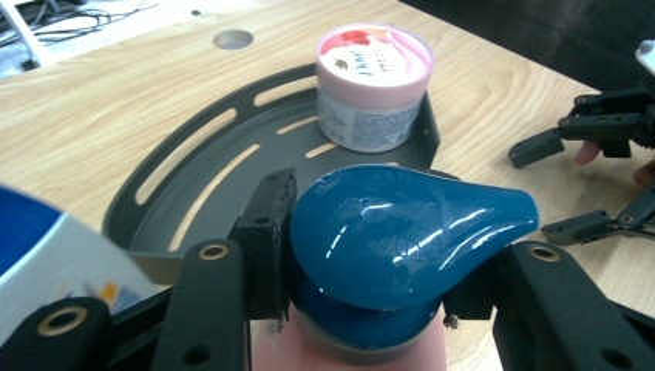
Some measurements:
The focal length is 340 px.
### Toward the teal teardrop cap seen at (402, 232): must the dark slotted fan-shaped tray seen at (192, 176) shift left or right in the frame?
right

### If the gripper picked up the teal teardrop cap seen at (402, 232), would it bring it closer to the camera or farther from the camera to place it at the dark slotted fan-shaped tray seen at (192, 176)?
farther

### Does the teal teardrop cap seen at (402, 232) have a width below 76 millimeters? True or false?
true

